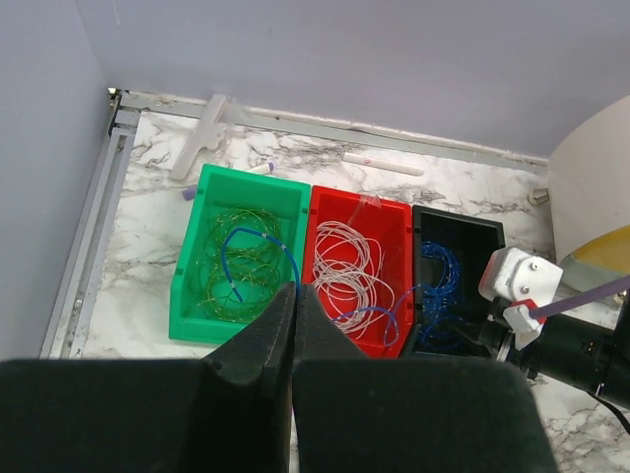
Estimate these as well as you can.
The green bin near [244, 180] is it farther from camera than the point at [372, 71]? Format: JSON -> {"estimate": false}
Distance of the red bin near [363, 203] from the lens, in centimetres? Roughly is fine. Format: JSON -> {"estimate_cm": 45}
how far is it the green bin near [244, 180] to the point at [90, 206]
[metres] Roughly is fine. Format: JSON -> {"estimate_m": 0.21}
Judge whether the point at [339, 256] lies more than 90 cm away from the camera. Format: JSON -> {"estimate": false}
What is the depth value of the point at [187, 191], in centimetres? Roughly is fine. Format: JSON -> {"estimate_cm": 49}
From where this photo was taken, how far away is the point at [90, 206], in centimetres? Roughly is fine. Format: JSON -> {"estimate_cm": 48}
